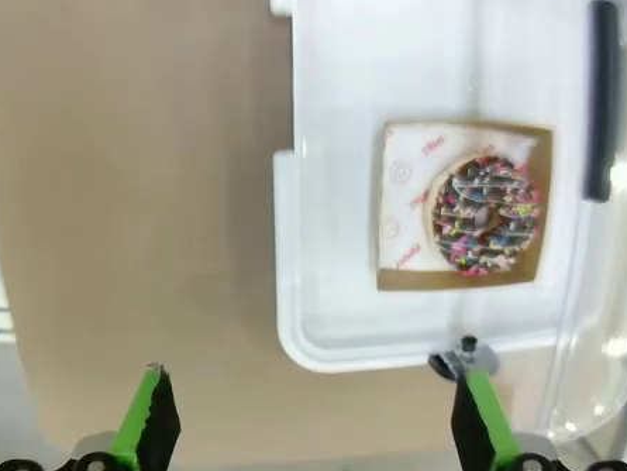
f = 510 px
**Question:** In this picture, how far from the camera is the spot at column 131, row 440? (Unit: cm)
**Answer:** 10.3cm

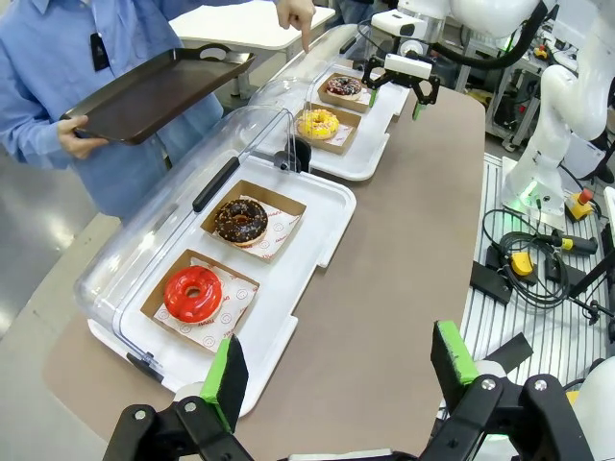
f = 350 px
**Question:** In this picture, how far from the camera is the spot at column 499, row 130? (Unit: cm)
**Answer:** 220.1cm

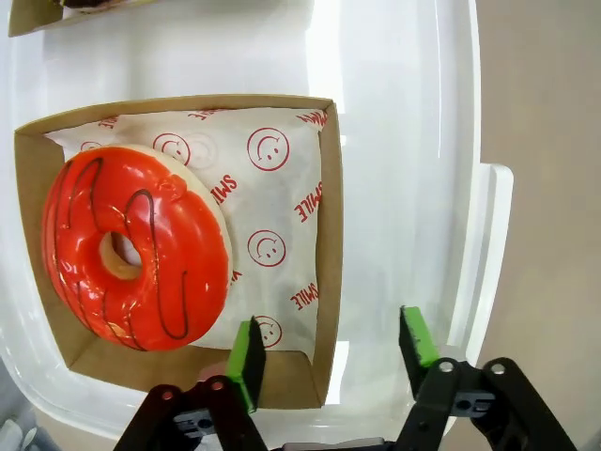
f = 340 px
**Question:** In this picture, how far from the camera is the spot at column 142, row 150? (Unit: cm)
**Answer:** 11.9cm

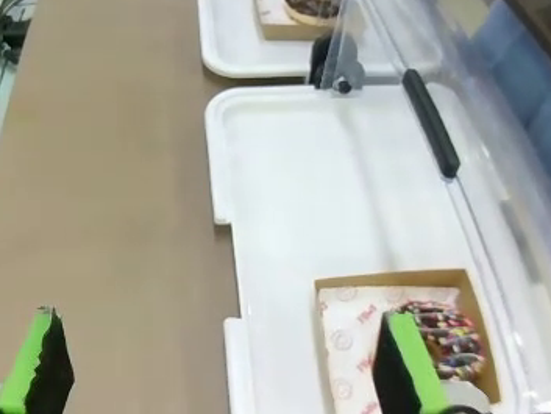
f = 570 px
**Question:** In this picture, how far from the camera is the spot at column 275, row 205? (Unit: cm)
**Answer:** 55.5cm

